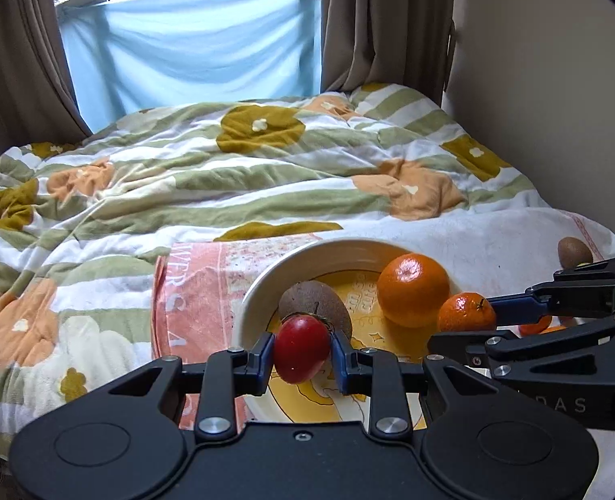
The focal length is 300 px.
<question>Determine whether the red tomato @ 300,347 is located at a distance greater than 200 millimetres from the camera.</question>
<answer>No</answer>
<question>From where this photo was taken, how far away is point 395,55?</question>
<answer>About 1028 millimetres</answer>
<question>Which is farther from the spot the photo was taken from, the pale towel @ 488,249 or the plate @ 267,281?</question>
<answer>The pale towel</answer>
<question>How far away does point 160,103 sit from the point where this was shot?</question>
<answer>About 1162 millimetres</answer>
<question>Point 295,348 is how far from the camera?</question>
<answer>About 129 millimetres</answer>
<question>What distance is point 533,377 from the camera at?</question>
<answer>About 73 millimetres</answer>
